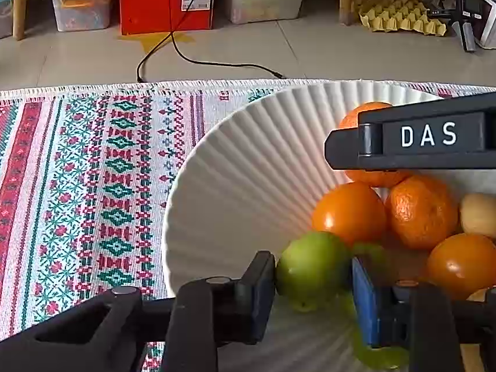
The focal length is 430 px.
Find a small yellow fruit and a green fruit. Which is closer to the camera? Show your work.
Small yellow fruit: pixel (481, 210), depth ≈ 19.7 cm
Green fruit: pixel (314, 265), depth ≈ 14.4 cm
Depths: 14.4 < 19.7
Answer: green fruit
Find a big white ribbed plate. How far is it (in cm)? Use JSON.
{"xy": [246, 192], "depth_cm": 19.0}
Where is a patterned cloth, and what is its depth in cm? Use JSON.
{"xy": [8, 207], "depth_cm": 18.8}
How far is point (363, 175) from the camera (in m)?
0.199
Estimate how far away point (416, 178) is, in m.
0.202
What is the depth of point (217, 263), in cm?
15.8
